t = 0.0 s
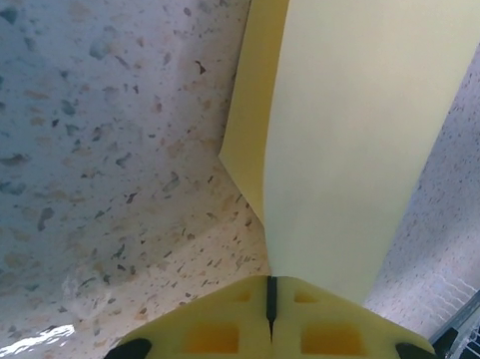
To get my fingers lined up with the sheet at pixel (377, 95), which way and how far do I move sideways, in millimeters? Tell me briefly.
It comes to 32 millimeters right.
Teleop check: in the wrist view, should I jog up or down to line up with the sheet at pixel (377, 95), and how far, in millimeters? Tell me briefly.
34 millimeters up in the wrist view.
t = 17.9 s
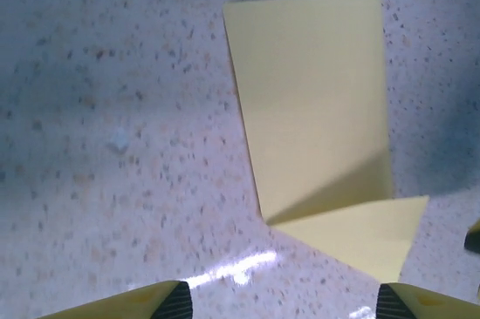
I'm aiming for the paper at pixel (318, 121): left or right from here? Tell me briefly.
Confirmed: right.
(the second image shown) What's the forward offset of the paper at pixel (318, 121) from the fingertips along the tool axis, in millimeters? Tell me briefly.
106 millimeters more.
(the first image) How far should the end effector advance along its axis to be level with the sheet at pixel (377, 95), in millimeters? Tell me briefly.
49 millimeters from the fingertips.
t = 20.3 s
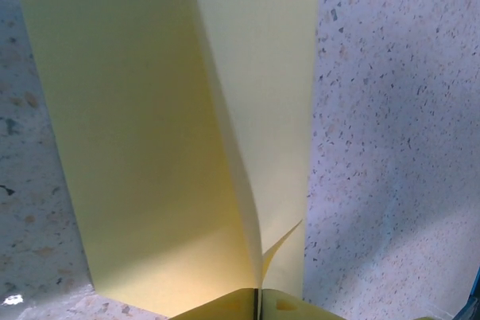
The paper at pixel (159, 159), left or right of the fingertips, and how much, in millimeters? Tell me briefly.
It comes to 31 millimeters left.
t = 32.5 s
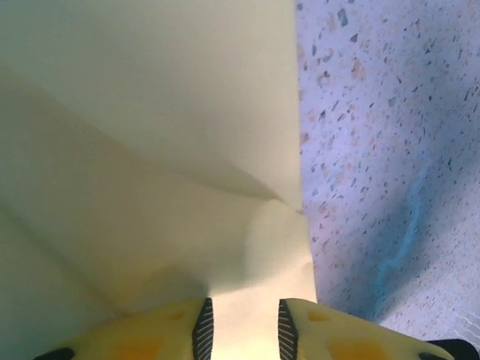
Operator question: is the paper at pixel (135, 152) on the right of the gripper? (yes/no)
No
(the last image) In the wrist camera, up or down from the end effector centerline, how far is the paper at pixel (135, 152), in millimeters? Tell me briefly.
48 millimeters up in the tool frame.
